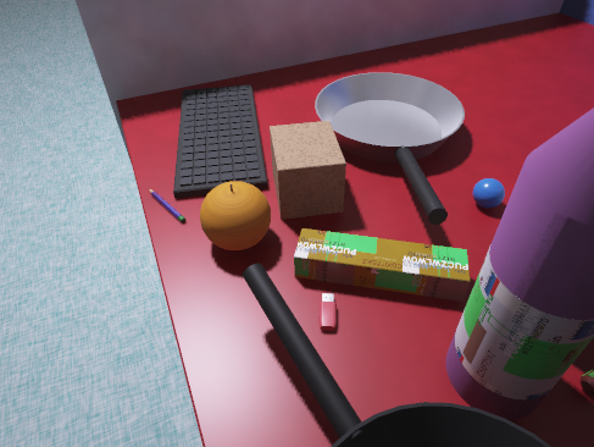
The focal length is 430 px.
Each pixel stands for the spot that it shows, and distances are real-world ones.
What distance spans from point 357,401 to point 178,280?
239 mm

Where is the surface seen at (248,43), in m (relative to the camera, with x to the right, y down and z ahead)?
(-0.096, -0.355, 0.844)

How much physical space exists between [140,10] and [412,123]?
504 millimetres

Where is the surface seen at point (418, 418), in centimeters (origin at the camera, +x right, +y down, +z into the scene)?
(9.8, 15.6, 35.4)

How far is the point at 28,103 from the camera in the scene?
2.100m

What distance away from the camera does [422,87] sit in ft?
2.492

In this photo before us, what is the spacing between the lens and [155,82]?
823 millimetres

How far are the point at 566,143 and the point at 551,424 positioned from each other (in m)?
0.272

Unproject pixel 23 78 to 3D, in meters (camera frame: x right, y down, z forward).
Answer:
(-1.438, -0.764, 2.291)

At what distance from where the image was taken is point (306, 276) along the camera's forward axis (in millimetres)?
499

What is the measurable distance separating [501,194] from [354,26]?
0.543m

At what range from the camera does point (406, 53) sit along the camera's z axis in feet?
3.109

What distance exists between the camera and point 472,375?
0.372 m

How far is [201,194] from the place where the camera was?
2.001 ft

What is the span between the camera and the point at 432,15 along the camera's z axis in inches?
38.17

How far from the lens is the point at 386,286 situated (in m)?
0.483
